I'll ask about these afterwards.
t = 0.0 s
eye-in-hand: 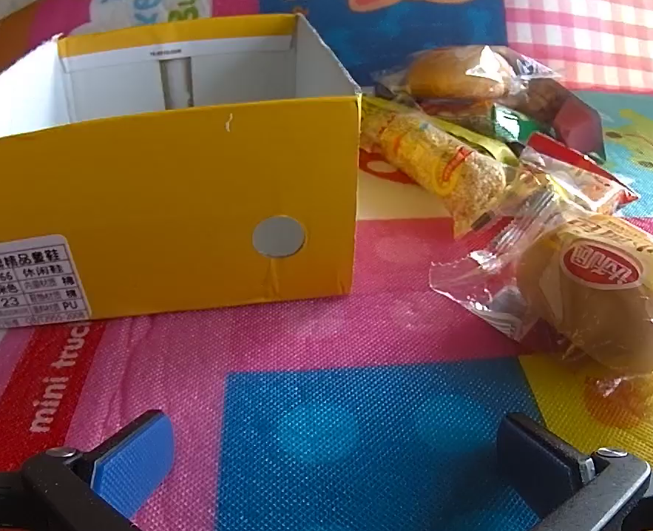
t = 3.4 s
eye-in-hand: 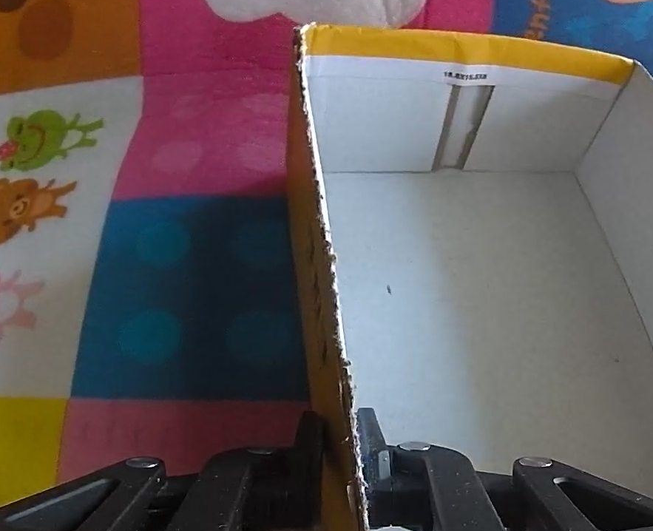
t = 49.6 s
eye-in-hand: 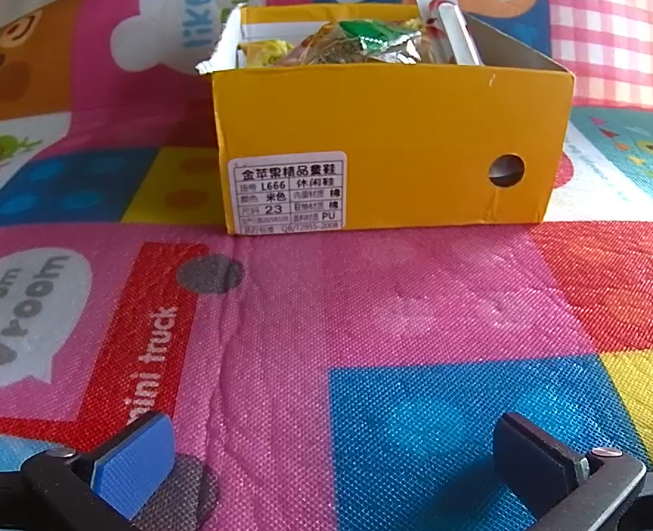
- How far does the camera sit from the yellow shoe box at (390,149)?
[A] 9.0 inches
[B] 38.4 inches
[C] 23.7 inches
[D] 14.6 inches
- A
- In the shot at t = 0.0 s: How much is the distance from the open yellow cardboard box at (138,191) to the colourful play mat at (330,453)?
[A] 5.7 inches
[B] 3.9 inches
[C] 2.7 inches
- B
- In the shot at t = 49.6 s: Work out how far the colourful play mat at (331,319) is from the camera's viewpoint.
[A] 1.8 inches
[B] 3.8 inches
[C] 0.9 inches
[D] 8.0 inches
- D
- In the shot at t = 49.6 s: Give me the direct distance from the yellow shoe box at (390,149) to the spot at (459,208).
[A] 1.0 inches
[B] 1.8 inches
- B
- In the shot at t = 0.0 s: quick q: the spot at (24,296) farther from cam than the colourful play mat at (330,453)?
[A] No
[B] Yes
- B
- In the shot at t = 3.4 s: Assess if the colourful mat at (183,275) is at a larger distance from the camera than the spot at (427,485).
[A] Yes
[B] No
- A
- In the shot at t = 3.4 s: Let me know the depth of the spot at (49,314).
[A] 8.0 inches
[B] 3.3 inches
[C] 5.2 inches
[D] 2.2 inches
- A
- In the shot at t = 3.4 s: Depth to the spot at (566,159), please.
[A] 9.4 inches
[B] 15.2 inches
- A
